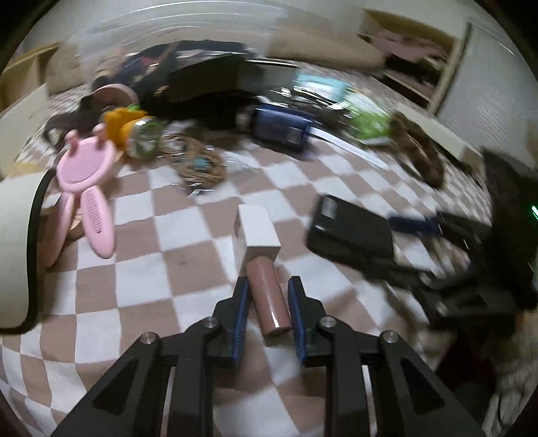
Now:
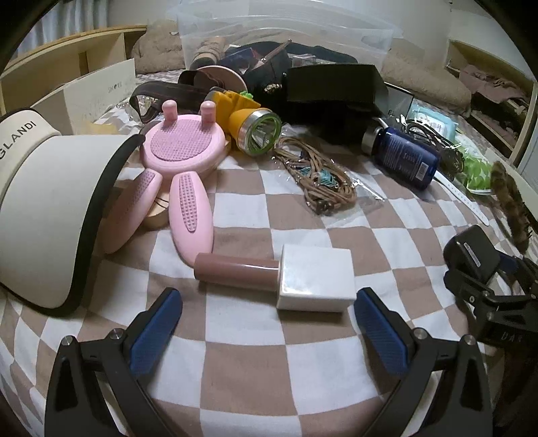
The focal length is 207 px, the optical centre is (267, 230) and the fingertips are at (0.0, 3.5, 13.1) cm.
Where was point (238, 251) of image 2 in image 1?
[133, 239]
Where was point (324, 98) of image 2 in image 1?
[196, 94]
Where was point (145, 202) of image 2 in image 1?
[65, 220]
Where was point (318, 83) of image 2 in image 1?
[190, 82]
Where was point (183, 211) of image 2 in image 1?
[90, 219]
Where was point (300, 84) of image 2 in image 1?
[176, 86]
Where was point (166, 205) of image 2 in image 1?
[80, 217]
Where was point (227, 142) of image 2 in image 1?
[121, 153]
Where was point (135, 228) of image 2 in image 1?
[62, 242]
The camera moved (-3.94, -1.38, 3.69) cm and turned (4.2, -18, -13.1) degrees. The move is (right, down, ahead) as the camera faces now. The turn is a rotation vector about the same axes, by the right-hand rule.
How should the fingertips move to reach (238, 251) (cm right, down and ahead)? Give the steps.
In image 1: (133, 239)
Lens distortion: too large to triangulate
Depth by eye ~ 12.3 cm
Right of the camera = (x - centre x) * depth / focal length = (238 - 267) * 12.3 / 207 = -1.7 cm
Down from the camera = (y - centre y) * depth / focal length = (251 - 230) * 12.3 / 207 = 1.2 cm
From the fingertips = (right, down, depth) - fingertips = (-1.7, 1.2, 12.3) - (0.0, 3.5, 13.1) = (-1.7, -2.3, -0.8) cm
If I closed now, would that point be between the fingertips? no
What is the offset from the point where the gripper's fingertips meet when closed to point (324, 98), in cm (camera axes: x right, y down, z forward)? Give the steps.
In image 1: (196, 94)
Lens distortion: too large to triangulate
Depth by eye ~ 17.5 cm
Right of the camera ~ 5.8 cm
Down from the camera ~ -13.5 cm
From the fingertips = (right, down, depth) - fingertips = (5.8, -13.5, 17.5) - (0.0, 3.5, 13.1) = (5.8, -17.0, 4.4) cm
If I closed now, would that point be between the fingertips? no
